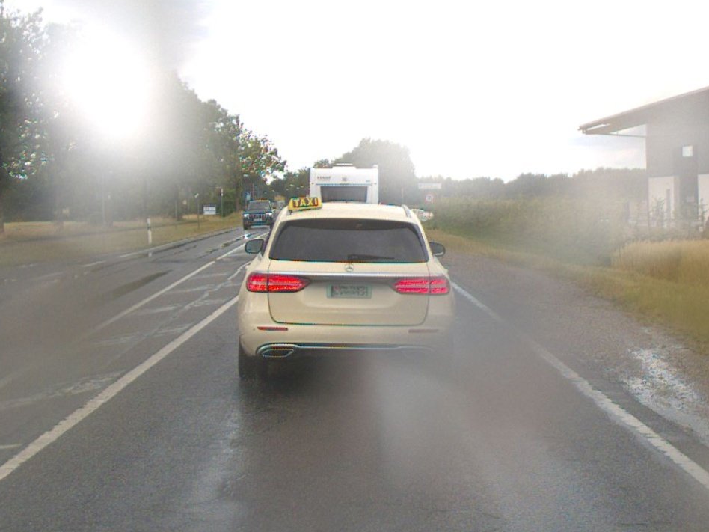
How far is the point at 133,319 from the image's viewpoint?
15.8 metres

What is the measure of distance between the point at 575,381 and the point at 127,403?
3809mm

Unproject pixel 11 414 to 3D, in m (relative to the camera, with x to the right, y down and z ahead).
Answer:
(-2.44, 1.00, 8.68)

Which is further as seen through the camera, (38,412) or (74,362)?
(74,362)

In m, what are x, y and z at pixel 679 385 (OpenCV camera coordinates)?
(2.81, 0.98, 10.50)

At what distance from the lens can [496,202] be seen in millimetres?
61432

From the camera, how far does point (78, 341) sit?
530 inches

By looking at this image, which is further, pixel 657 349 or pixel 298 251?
pixel 657 349

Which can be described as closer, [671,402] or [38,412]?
[38,412]

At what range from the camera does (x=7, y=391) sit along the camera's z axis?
9842 mm

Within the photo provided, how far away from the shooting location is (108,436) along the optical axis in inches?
310

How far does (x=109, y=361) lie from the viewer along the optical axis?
457 inches

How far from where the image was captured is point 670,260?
1096 inches

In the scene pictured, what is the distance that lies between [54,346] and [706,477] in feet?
26.3

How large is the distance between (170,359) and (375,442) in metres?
4.37

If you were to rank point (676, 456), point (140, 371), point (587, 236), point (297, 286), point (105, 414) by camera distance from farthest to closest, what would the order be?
point (587, 236) > point (140, 371) > point (297, 286) > point (105, 414) > point (676, 456)

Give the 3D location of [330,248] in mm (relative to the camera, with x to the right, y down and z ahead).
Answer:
(-182, -135, 9402)

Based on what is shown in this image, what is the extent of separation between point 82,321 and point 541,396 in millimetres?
8153

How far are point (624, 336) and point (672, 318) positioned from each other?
266 cm

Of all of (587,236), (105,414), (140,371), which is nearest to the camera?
(105,414)

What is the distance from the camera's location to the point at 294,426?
29.3 ft

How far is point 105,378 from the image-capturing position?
1047 cm

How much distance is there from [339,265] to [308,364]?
764 millimetres
